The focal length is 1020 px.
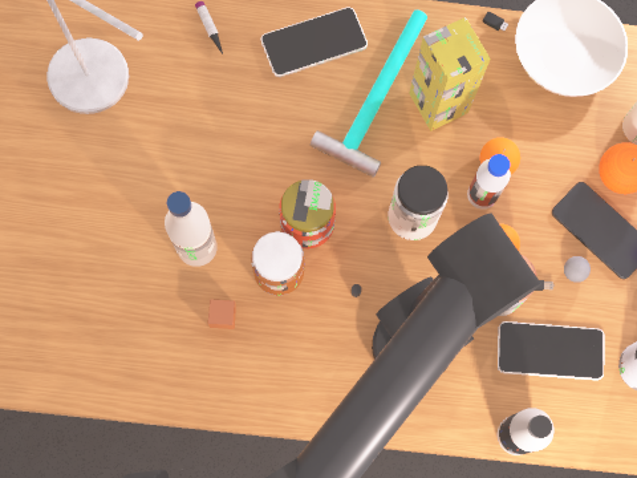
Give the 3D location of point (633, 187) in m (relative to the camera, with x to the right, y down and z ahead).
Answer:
(0.479, -0.078, 1.531)

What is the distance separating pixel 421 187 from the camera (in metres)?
1.429

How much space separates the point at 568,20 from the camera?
164.4cm

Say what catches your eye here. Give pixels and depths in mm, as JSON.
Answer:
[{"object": "ball", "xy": [576, 268], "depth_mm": 1511}, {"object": "bottle", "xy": [489, 182], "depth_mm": 1467}]

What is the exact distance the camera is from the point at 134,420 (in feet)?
4.877

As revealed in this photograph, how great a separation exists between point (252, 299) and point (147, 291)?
0.155 m

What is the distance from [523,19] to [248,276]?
591 millimetres

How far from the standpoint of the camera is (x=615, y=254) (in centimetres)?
154.9

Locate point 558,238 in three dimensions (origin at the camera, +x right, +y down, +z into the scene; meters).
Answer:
(0.370, -0.001, 1.563)

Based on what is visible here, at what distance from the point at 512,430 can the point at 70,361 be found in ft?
2.103

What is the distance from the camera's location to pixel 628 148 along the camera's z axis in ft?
5.022

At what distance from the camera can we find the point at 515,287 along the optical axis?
3.658 feet

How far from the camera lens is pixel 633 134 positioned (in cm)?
157.8

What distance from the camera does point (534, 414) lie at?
53.55 inches

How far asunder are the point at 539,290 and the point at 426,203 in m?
0.250
